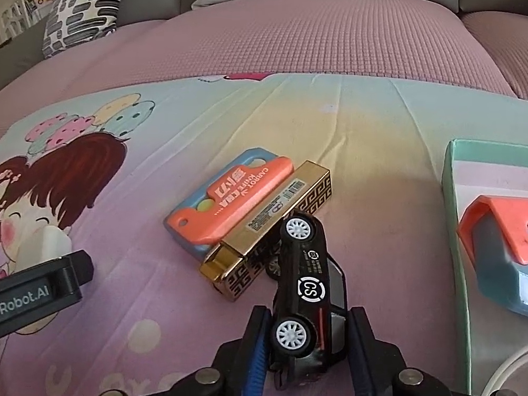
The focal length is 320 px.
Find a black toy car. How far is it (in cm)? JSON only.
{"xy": [309, 304], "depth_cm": 10.8}
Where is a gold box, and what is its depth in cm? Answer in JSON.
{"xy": [241, 254], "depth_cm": 13.6}
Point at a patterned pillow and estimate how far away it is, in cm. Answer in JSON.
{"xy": [87, 0], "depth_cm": 63.3}
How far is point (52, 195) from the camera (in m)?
0.206
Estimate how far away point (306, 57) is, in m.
0.331
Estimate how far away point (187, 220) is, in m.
0.152
